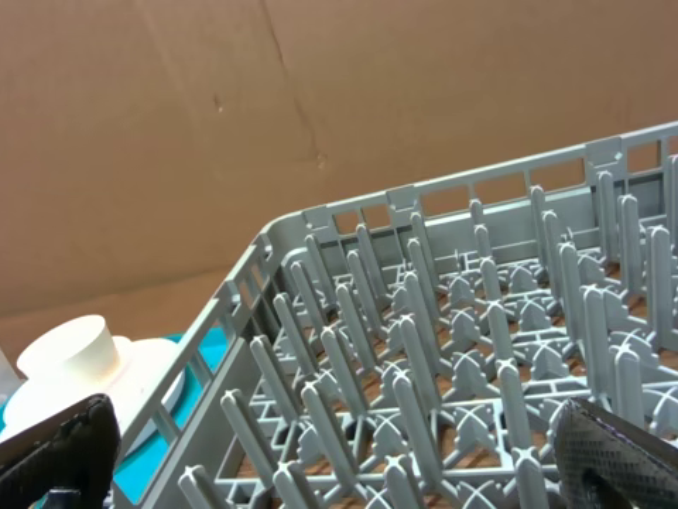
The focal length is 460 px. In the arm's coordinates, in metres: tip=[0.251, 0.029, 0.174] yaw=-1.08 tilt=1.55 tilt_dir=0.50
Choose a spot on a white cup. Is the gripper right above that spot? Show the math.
White cup: at (67, 358)
Spot straight below the gripper: below the picture
Offset right in the picture ≈ -0.267 m
Offset up in the picture ≈ 0.232 m
Picture right, in the arm's axes = (cos(yaw), sin(yaw)) = (cos(-1.08), sin(-1.08)) = (0.471, -0.882)
Picture up, in the arm's axes = (-sin(yaw), cos(yaw)) = (0.882, 0.471)
Move = offset right × picture right + offset up × picture up = -0.267 × (0.471, -0.882) + 0.232 × (0.882, 0.471) = (0.079, 0.345) m
New position = tip + move = (0.251, 0.029) + (0.079, 0.345) = (0.330, 0.374) m
Length of the move = √(0.079² + 0.345²) = 0.354 m
Lined up (within 0.02 m)? 0.354 ≥ 0.02, so no
